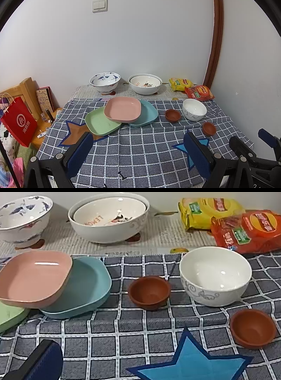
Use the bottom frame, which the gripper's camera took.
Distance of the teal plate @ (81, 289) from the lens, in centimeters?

48.3 centimeters

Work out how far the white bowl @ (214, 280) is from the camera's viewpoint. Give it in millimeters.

489 millimeters

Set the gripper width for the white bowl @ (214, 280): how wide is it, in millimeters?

120 millimeters

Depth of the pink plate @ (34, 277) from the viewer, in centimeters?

45.6 centimeters

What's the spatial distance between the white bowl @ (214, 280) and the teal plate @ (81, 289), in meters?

0.247 meters

